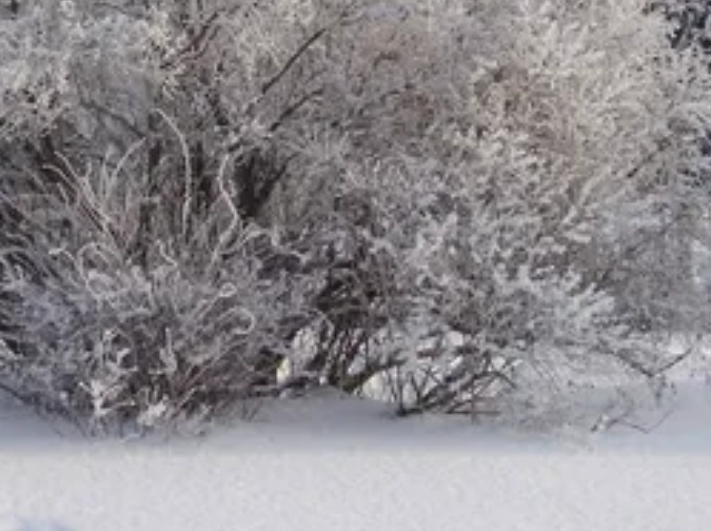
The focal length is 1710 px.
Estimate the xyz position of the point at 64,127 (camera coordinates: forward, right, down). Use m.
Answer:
(7.45, -1.28, -0.61)

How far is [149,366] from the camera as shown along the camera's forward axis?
23.2 ft

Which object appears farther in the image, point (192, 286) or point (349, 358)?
point (349, 358)

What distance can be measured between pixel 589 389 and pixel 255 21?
2.45 metres

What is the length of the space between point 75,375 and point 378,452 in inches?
50.9

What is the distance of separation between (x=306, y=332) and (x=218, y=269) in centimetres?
97

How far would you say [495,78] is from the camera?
7.49 m

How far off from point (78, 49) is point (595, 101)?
222 cm

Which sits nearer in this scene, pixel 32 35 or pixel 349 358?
pixel 32 35

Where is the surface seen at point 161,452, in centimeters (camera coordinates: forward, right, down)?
(702, -79, 77)

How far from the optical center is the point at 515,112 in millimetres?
7483

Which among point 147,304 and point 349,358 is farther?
point 349,358

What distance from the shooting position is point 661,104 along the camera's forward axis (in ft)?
25.9

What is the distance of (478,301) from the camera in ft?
23.8

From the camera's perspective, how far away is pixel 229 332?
7120 millimetres

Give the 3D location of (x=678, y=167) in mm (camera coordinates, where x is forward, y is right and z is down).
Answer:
(8056, 1479, -457)

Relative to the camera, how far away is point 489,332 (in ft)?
24.2

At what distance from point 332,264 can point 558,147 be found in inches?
43.7

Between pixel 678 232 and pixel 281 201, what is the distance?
1.83 m

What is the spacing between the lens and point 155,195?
731cm

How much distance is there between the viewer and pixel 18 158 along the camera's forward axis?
7.31 meters
